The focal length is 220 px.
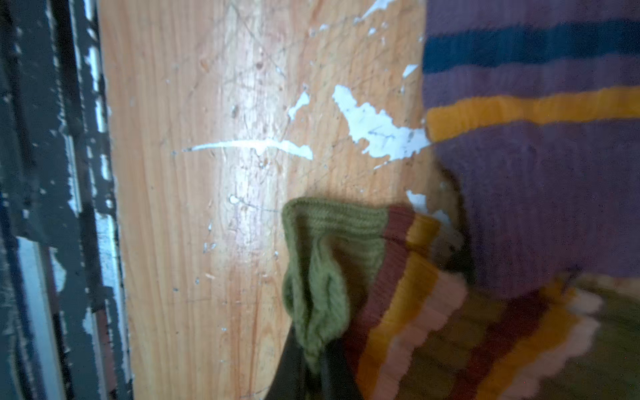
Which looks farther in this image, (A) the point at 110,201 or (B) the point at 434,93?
(A) the point at 110,201

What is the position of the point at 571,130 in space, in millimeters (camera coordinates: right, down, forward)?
(77, -18, 67)

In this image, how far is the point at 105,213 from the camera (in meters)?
0.11

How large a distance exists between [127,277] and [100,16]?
0.347ft

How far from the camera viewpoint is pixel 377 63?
3.12 inches

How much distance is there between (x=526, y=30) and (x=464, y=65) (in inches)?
0.68

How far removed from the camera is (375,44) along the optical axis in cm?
7.8

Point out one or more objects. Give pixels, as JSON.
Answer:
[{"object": "olive green sock", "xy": [332, 229]}]

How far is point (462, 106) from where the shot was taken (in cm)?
6.9

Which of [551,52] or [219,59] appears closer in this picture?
[551,52]

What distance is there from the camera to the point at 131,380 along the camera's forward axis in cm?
12.7

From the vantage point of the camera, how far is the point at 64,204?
0.362 ft

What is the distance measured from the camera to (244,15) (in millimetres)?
82

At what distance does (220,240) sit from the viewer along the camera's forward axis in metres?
0.10

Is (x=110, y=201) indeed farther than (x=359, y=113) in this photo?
Yes

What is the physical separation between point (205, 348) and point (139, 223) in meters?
0.07

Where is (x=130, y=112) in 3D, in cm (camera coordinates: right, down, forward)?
(-7.6, -3.2, 9.3)

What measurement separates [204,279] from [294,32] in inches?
4.10
